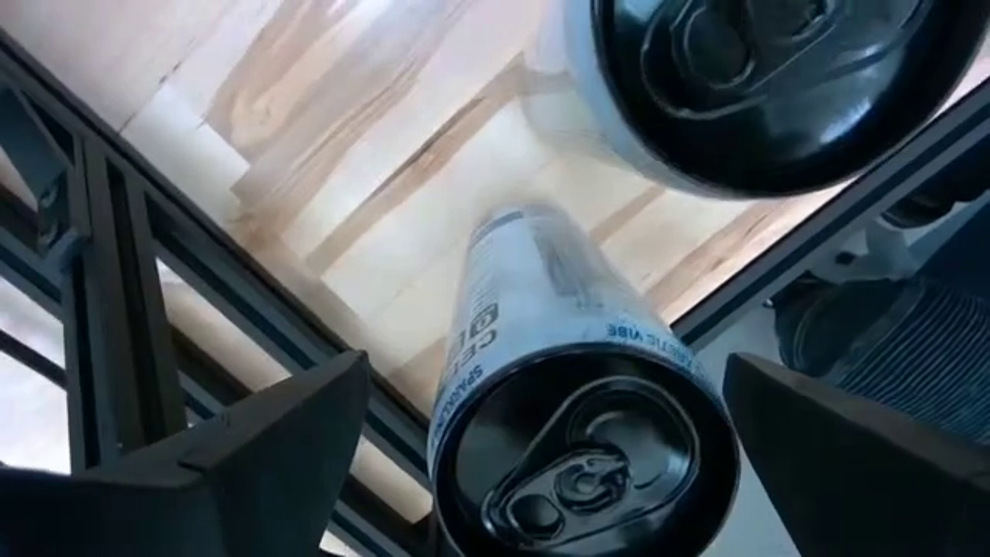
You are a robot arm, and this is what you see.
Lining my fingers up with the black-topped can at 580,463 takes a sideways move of 4 mm to the right.
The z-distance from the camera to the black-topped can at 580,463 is 89 mm.
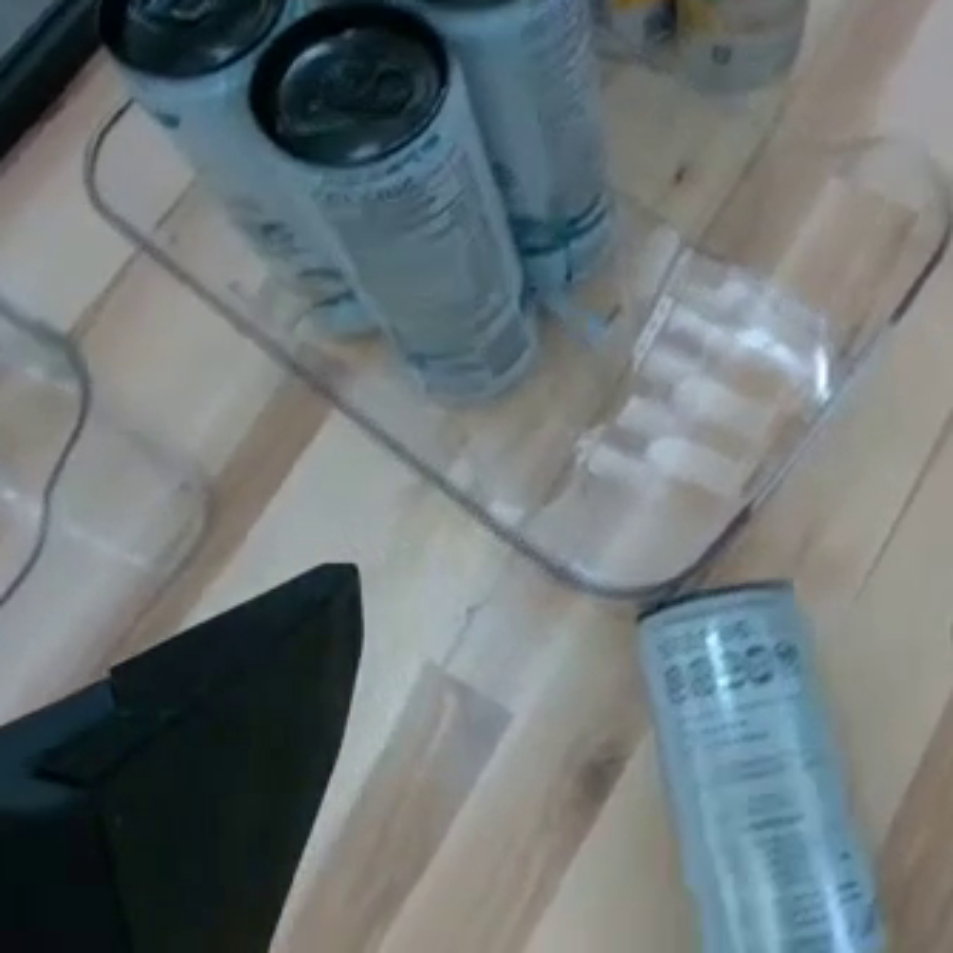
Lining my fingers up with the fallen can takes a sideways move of 44 mm to the right.
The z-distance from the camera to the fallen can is 282 mm.
